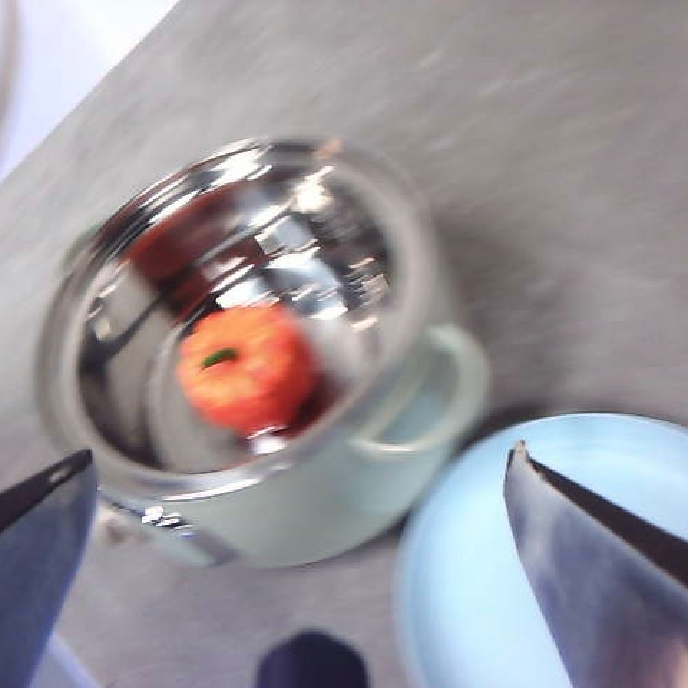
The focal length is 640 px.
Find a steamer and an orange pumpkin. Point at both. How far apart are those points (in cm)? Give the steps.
Steamer: at (264, 518), depth ≈ 31.3 cm
Orange pumpkin: at (250, 366), depth ≈ 36.1 cm
Offset in the image plane ≈ 7.3 cm
Depth offset = 36.1 − 31.3 = 4.8 cm
Distance = √(offset in the image plane² + depth offset²) = √(7.3² + 4.8²) = 8.7 cm
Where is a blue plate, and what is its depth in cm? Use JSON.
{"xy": [506, 575], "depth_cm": 35.2}
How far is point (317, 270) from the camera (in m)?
0.441
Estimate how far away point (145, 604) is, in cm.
42.6
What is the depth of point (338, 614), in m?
0.377
